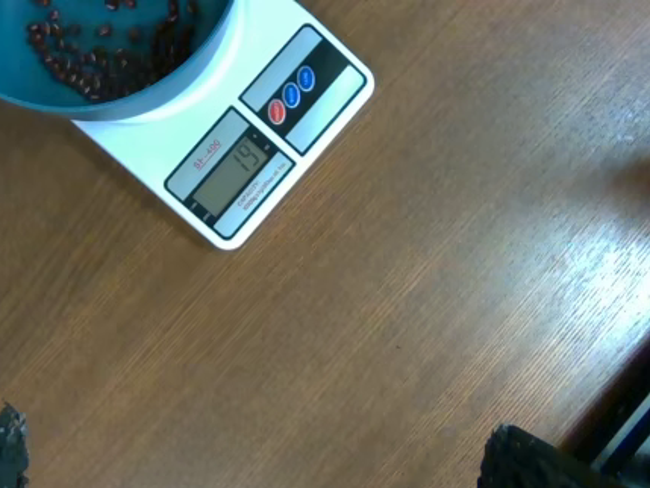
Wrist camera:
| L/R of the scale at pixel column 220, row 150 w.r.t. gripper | left |
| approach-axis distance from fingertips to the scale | 9.7 inches |
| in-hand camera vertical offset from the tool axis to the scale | 0.2 inches up |
